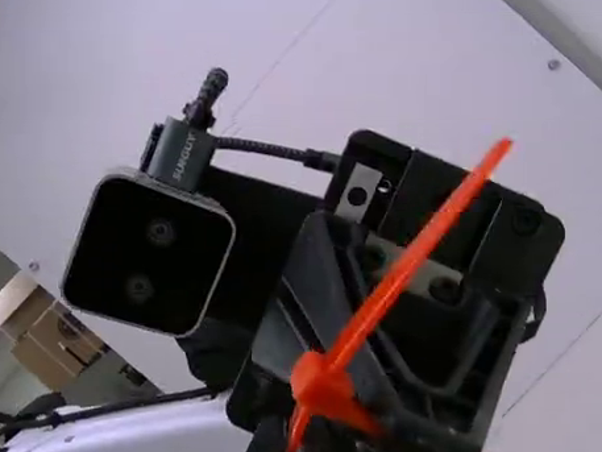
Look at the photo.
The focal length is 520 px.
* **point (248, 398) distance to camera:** 15.3 centimeters
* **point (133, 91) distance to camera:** 76.4 centimeters
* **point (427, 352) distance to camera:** 13.2 centimeters
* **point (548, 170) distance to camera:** 75.6 centimeters
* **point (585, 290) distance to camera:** 76.0 centimeters
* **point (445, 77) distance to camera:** 75.3 centimeters
